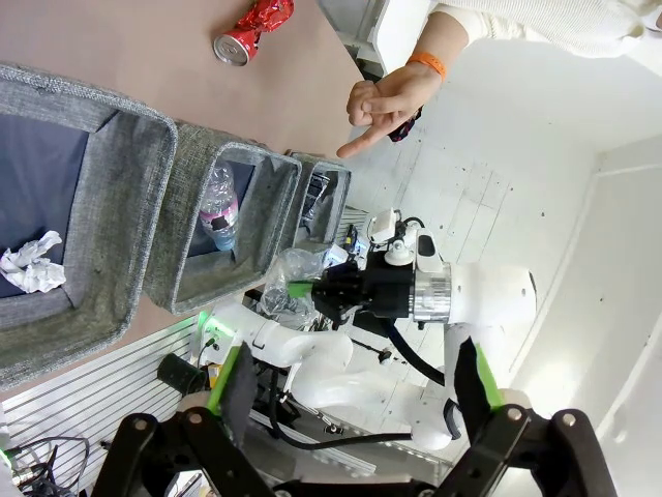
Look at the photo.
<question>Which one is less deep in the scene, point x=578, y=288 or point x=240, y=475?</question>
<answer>point x=240, y=475</answer>
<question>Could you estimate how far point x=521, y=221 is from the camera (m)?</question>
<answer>3.46 metres</answer>
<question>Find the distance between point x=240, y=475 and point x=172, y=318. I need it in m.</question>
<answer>0.54 metres</answer>
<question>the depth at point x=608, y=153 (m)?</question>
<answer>3.08 metres</answer>
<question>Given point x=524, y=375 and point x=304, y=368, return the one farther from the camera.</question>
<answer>point x=524, y=375</answer>
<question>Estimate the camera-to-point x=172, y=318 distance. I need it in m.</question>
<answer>0.56 metres</answer>
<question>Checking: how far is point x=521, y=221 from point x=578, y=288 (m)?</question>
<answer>0.90 metres</answer>
